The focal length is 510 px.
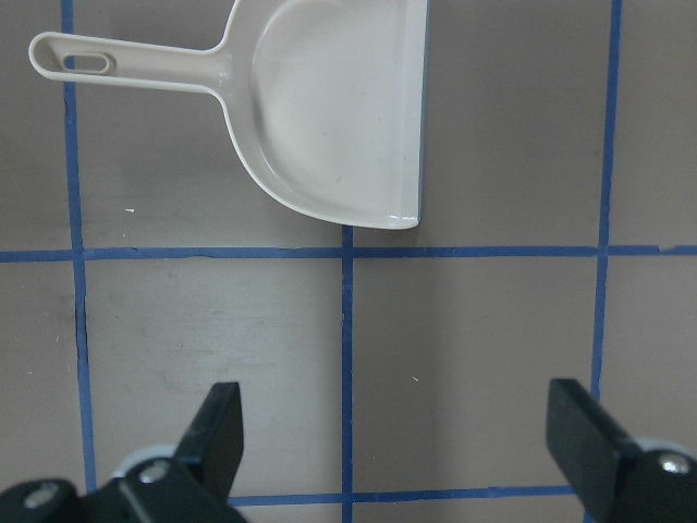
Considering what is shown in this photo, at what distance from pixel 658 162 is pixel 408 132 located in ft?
0.774

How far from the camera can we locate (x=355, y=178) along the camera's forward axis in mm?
457

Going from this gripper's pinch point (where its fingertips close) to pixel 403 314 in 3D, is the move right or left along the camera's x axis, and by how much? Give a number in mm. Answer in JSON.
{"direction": "right", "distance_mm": 32}

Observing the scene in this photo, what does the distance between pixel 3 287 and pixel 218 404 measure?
1.407 ft

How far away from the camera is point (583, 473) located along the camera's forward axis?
12.1 cm

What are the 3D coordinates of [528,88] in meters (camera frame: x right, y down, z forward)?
(0.155, -0.155, 0.459)

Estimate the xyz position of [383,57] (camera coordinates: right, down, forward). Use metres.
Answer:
(0.024, -0.179, 0.448)

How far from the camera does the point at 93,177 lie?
17.59 inches

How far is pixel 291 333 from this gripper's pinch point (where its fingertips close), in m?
0.320

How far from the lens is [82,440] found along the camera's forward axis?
0.470m

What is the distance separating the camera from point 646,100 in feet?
1.529

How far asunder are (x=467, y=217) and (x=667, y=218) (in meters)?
0.191

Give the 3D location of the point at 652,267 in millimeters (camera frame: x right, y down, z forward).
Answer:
(281, 7, 482)

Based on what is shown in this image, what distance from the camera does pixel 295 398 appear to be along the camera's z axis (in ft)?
1.563

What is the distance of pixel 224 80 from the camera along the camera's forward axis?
396mm

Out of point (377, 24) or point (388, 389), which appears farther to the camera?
point (388, 389)

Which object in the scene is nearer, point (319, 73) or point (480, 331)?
point (319, 73)

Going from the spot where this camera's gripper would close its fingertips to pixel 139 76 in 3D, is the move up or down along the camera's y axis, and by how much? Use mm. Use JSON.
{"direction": "up", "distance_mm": 174}

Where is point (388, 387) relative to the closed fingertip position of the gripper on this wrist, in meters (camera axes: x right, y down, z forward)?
(0.018, 0.081, 0.321)

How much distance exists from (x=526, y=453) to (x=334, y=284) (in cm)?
25.0

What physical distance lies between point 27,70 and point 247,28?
19.8cm

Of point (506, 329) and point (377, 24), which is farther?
point (506, 329)

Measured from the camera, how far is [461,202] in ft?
1.530

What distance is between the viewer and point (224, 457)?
0.124 meters

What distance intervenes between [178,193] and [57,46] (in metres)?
0.143
